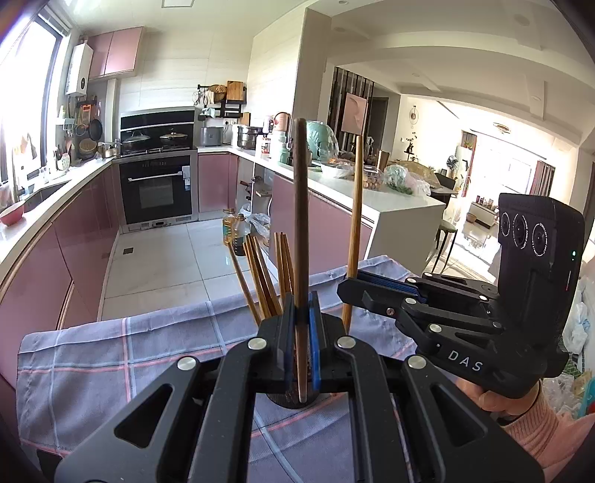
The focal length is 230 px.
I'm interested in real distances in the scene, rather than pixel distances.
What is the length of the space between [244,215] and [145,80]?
200.5 cm

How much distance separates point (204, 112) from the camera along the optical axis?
2159 mm

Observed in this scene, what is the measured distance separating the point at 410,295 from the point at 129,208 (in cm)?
241.6

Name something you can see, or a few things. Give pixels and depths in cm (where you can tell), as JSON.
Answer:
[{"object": "dark brown chopstick", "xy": [299, 230], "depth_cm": 10.2}, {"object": "dark mesh holder", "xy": [294, 399]}]

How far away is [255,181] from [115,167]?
1380mm

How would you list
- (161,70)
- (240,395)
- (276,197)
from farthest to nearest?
1. (161,70)
2. (276,197)
3. (240,395)

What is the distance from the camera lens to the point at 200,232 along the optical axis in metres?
2.084

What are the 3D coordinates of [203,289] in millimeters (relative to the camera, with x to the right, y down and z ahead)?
(-638, 329, 1407)

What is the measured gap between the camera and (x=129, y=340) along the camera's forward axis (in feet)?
0.869

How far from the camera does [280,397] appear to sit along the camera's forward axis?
23.3cm

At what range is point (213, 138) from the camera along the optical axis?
206.9cm

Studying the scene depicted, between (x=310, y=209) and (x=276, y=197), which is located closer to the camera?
(x=310, y=209)

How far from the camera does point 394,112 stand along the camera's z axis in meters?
3.698

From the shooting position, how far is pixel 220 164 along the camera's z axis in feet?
6.936

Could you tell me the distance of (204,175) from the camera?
2077 millimetres

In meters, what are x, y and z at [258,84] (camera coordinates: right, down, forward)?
(-0.443, -1.690, 2.035)

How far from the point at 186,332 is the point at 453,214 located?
4682 millimetres
